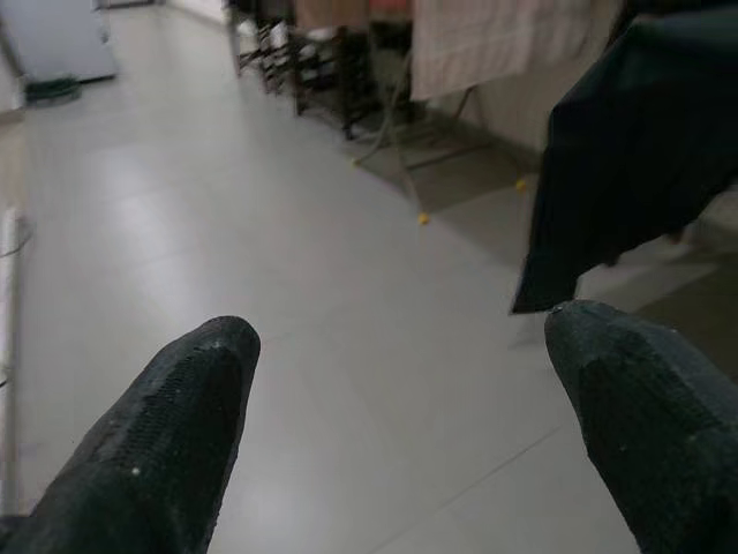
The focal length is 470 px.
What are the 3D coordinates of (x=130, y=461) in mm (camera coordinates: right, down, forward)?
(-31, 23, 60)

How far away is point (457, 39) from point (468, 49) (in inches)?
1.96

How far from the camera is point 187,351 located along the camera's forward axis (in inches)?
3.24

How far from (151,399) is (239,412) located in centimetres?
2.3

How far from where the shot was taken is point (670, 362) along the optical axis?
0.230ft

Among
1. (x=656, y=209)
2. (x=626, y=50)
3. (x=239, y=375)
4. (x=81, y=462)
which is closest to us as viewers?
(x=81, y=462)

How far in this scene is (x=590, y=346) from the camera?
0.276 ft

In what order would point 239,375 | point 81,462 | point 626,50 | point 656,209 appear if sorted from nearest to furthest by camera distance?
point 81,462
point 239,375
point 626,50
point 656,209

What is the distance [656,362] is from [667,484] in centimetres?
1.7

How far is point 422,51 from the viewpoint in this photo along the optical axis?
115.1 centimetres

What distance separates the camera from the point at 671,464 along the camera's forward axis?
0.064m

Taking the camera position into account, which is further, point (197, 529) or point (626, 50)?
point (626, 50)

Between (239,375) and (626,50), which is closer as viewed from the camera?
(239,375)

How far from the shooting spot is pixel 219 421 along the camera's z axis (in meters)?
0.076

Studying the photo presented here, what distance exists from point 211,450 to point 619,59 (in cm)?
85.9

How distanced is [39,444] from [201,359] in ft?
4.074

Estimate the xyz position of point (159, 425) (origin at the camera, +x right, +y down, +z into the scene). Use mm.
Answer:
(-30, 20, 65)

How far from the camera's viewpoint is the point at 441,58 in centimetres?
118.7

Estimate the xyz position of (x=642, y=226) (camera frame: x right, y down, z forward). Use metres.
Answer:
(0.582, -0.112, 1.013)

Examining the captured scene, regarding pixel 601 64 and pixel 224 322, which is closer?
pixel 224 322

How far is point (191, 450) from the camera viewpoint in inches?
2.66

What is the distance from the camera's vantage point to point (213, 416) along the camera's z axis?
7.5 centimetres
